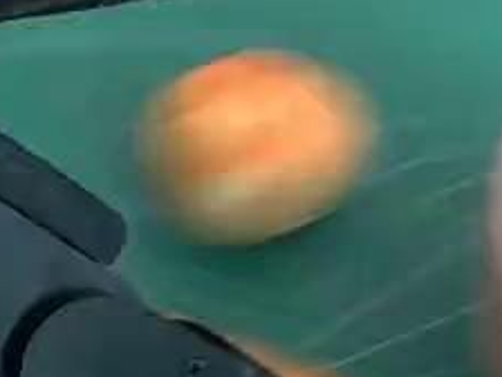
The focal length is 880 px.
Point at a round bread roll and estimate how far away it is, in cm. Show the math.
Location: (258, 140)
Opposite edges: (218, 60), (300, 225)
Span in pixels = √((300 - 218)² + (225 - 60)²) = 184 px
Real span ≈ 6.7 cm
Depth = focal length · real span / span in pixels = 880 · 6.7 / 184 = 32.0 cm
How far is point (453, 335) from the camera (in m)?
0.32
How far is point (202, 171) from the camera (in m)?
0.30
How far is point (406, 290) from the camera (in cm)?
32.8
